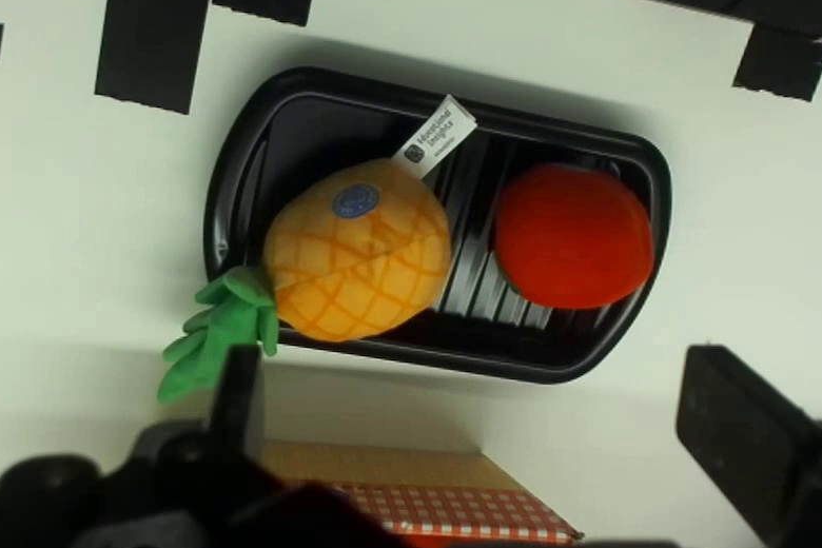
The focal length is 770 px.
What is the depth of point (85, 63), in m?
0.404
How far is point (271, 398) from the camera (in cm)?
49.4
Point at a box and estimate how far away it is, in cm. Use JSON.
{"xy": [442, 508], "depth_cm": 43.0}
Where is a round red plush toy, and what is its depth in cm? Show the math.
Position in the image: (573, 238)
Edges: (494, 237), (653, 237)
Span in the image = 653 - 494 = 159 px
Actual span ≈ 7.9 cm
Depth = focal length × actual span / span in the image = 770 × 7.9 / 159 = 38.3 cm
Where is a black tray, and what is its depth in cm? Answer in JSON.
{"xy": [547, 370], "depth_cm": 46.3}
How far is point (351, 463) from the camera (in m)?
0.483
